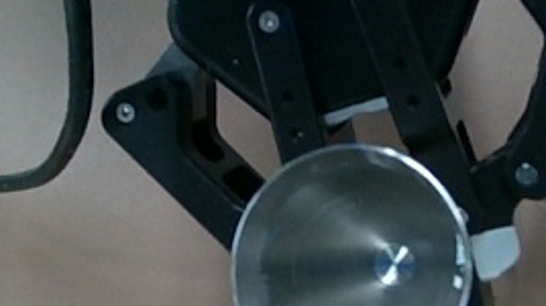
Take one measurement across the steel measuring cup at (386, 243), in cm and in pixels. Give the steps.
Actual span ≈ 4.8 cm
Edges: (243, 211), (474, 264)
Span in pixels = sqrt((474 - 243)^2 + (264 - 211)^2) = 237 px
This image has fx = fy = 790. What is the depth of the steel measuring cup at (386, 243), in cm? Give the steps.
Distance from the camera = focal length * actual span / span in pixels = 790 * 4.8 / 237 = 16.0 cm
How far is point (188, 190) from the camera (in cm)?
20.6
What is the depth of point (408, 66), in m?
0.181
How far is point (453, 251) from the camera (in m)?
0.162
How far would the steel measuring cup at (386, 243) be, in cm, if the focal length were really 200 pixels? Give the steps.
Distance from the camera = focal length * actual span / span in pixels = 200 * 4.8 / 237 = 4.1 cm
